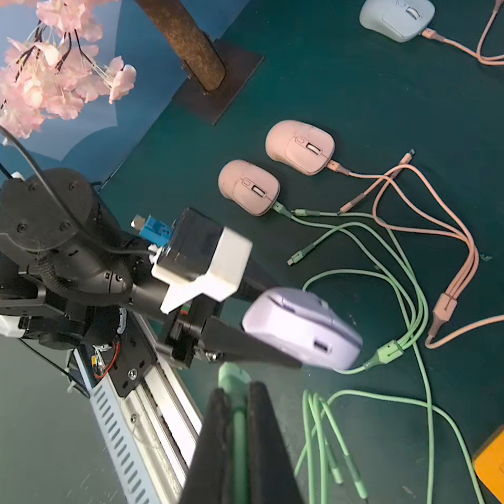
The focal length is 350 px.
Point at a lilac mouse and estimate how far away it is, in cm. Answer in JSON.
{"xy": [302, 324], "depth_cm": 20.3}
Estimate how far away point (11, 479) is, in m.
0.532
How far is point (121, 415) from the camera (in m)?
0.483
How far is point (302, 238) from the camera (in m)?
0.459
